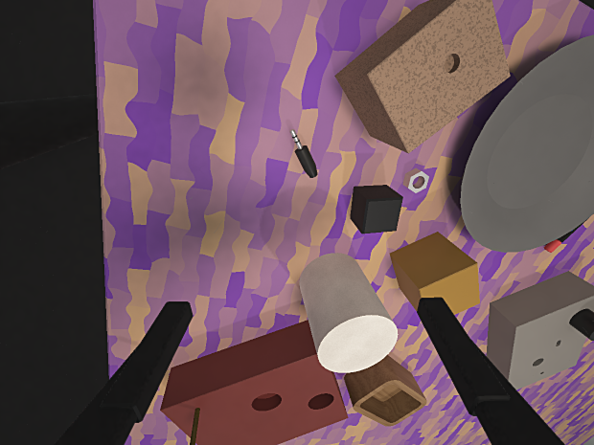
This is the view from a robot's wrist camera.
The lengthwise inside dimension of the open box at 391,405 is 81 millimetres.
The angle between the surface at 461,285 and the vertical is 90°.
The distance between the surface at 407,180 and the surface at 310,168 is 81 millimetres.
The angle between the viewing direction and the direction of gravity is 30°.
